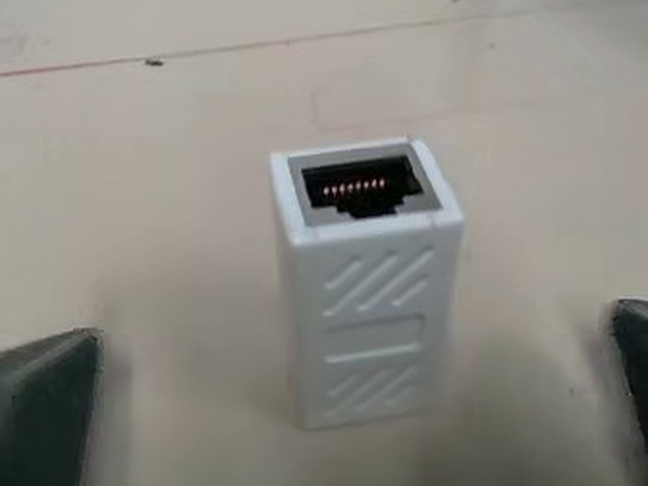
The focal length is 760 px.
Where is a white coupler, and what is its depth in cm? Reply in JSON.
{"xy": [365, 282], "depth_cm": 9.0}
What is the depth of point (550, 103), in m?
0.15
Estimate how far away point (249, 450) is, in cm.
9.9
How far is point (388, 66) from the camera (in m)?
0.17
